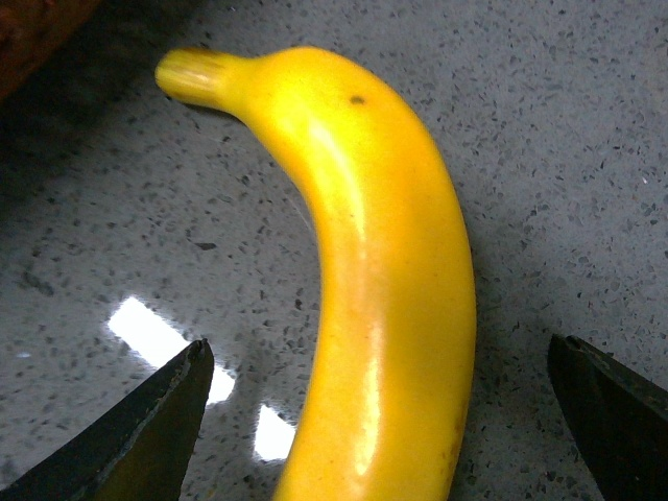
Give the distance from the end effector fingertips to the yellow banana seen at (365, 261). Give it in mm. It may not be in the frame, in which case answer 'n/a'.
Around 23 mm.
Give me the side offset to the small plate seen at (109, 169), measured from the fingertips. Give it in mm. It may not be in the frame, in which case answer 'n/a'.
n/a
